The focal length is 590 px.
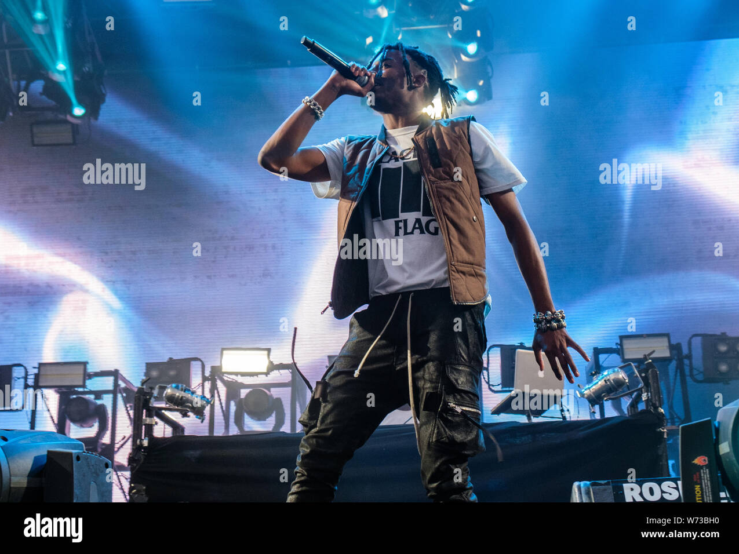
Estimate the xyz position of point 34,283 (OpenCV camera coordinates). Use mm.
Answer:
(-3566, 71, 6309)

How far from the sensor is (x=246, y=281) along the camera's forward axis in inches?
244

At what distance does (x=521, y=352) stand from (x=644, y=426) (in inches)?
87.4

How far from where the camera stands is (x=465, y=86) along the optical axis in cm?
589

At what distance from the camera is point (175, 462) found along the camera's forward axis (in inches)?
124

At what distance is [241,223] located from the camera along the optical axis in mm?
6321

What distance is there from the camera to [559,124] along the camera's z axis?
6134 mm

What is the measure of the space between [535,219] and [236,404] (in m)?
3.71

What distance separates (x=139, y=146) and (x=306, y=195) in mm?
1777

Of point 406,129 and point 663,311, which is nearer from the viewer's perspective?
point 406,129

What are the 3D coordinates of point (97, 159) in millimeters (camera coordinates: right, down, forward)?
(-2886, -1246, 6291)

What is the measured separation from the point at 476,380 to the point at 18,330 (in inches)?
242

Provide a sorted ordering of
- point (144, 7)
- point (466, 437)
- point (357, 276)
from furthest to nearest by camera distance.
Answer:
point (144, 7), point (357, 276), point (466, 437)

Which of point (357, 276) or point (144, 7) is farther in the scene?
point (144, 7)

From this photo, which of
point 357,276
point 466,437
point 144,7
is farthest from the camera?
point 144,7

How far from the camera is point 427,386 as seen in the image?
1.72 meters

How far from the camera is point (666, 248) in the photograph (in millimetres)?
6138

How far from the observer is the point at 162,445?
3187mm

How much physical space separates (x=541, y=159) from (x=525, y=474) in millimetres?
4039

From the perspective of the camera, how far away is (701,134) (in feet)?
19.1

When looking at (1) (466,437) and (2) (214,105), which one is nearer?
(1) (466,437)

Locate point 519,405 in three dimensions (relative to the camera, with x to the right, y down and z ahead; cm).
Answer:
(130, 112, 514)

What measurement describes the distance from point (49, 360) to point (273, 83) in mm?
3735
